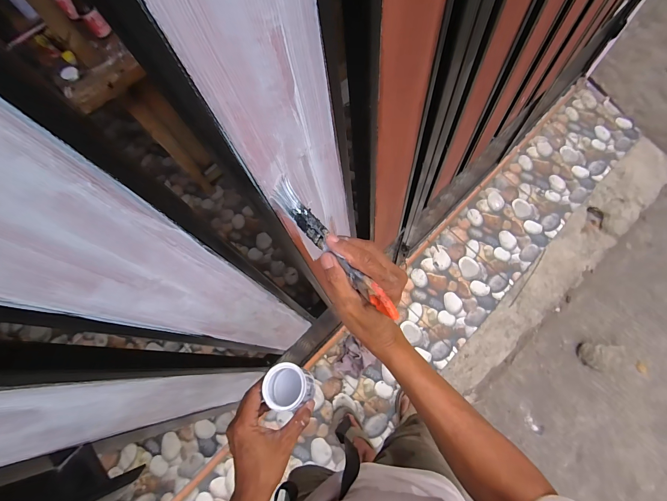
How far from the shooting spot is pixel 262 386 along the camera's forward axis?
38.0cm

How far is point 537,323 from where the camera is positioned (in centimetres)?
130.1

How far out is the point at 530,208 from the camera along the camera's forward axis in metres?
1.397

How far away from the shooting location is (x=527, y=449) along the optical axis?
112.7 centimetres

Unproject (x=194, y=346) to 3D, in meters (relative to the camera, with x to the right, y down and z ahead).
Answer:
(-0.606, 0.420, 1.292)

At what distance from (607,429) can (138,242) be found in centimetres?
163.8

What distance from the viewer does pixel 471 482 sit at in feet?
0.957

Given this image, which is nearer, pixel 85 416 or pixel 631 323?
pixel 85 416

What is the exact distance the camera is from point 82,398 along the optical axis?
0.935ft

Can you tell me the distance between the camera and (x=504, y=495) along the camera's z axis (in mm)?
273

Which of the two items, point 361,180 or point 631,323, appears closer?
point 361,180

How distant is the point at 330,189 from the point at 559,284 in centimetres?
141.2

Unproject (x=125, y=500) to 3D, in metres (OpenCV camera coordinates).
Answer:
(-0.777, 0.931, 1.107)

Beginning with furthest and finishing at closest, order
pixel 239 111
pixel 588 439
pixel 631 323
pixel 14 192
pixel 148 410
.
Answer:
1. pixel 631 323
2. pixel 588 439
3. pixel 148 410
4. pixel 239 111
5. pixel 14 192

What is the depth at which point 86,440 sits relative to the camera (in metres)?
0.340

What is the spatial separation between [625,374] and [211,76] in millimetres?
1697

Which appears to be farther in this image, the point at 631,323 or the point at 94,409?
the point at 631,323

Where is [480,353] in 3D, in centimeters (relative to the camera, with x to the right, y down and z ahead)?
(62.1, 43.4, 125.1)

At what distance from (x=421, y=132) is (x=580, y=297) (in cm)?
131.9

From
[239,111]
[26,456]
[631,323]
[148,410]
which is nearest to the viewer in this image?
[239,111]

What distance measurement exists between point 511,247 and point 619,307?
1.598ft

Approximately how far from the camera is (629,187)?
57.61 inches

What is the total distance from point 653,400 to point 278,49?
6.087ft
